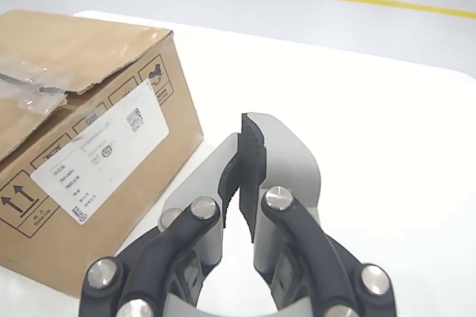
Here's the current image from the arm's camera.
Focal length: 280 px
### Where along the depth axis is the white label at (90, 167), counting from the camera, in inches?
9.3 in

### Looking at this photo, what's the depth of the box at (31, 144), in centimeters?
19.4 cm

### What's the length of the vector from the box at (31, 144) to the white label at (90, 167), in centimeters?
5.2 cm

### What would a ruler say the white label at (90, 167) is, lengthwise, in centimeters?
12.6 cm

